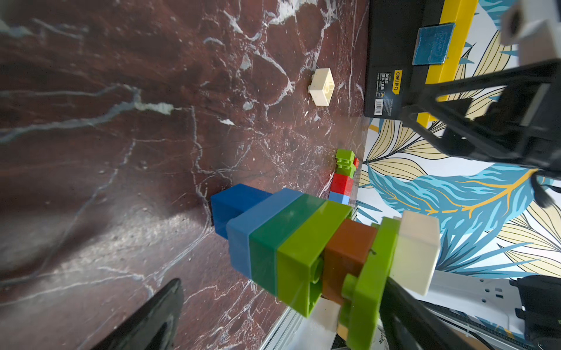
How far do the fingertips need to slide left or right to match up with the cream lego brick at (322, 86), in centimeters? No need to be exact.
5 centimeters to the right, more or less.
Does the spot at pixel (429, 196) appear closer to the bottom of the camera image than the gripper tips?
No.
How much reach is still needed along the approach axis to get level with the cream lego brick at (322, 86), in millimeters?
Estimated 210 millimeters.
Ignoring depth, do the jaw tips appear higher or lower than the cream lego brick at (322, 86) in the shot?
The jaw tips are lower in the shot.
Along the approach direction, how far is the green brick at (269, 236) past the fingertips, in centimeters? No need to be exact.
Estimated 2 centimeters.
